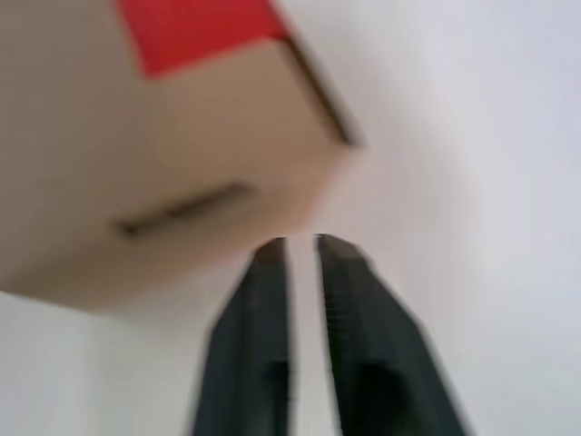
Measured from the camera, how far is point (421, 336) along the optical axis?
68 millimetres

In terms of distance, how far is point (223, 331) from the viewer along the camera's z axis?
67 millimetres

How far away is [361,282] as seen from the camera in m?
0.073

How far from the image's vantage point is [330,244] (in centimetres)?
8.7

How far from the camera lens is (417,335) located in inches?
2.58

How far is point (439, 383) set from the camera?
62 millimetres

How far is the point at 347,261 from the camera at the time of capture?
78 mm

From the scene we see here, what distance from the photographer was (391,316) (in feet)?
0.220
